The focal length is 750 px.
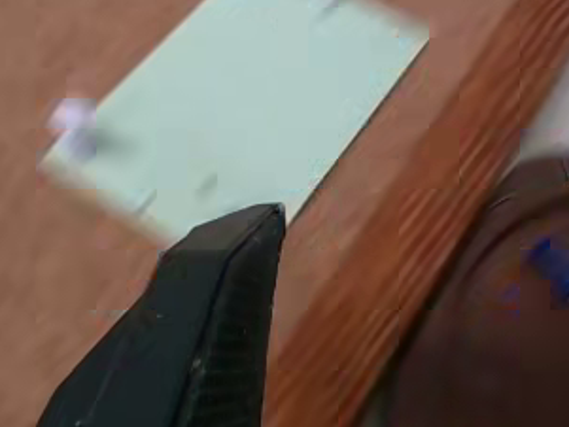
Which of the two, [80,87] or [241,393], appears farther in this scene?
[80,87]

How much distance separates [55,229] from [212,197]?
0.030m

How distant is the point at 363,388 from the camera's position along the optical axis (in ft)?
0.441

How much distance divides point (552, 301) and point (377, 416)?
0.139ft

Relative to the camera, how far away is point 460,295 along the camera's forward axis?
147 mm

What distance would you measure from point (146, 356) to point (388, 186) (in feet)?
0.311

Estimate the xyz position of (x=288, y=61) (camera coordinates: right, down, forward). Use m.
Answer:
(0.001, -0.035, 0.172)

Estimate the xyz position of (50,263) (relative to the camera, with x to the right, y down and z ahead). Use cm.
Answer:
(-4.3, 0.9, 14.8)

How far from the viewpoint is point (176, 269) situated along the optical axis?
3.20 inches

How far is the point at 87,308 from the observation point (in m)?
0.144

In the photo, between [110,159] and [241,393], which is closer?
[241,393]

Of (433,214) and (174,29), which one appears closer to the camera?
(433,214)

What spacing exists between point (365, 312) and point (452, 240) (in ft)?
0.078

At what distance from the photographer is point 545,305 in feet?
0.478

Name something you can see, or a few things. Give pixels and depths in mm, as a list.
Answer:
- tray (551, 422): 135 mm

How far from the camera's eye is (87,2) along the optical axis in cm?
17.9

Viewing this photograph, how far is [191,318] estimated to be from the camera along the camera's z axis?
2.89 inches

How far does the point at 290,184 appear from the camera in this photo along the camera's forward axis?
0.157 m
